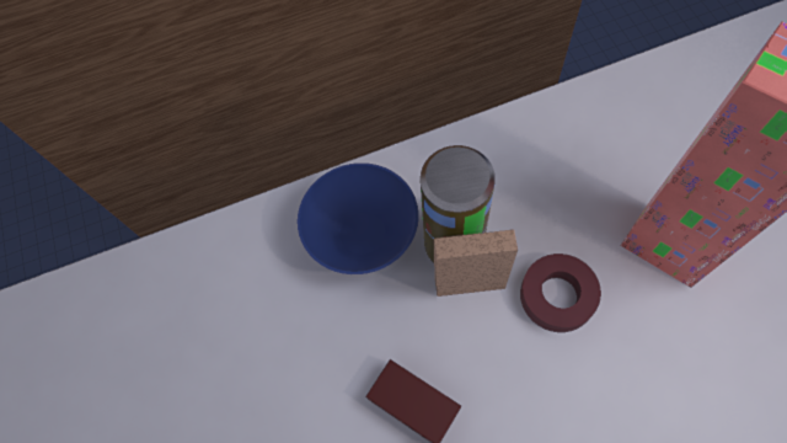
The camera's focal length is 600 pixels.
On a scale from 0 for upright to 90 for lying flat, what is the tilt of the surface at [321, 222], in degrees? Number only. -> 41
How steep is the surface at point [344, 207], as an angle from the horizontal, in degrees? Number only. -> 45
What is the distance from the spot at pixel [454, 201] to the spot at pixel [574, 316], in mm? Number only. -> 160
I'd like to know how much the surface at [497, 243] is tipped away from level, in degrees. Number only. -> 0
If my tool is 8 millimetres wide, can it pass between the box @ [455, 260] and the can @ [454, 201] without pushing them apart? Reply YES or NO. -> NO
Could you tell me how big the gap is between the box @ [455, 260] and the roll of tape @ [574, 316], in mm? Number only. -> 13
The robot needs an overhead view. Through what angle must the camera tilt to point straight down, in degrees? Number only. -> 24
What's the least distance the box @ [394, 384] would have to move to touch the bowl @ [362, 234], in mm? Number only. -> 71
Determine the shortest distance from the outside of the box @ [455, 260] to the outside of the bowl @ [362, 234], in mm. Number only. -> 26
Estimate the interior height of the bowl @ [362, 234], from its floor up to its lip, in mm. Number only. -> 37
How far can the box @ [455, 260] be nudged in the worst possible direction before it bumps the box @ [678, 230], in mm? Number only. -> 107
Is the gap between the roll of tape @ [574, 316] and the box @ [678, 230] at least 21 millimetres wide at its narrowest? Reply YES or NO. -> YES
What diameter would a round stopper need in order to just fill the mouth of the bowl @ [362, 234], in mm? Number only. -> 100
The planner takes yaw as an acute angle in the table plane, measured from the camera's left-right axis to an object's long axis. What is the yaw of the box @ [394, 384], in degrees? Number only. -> 33
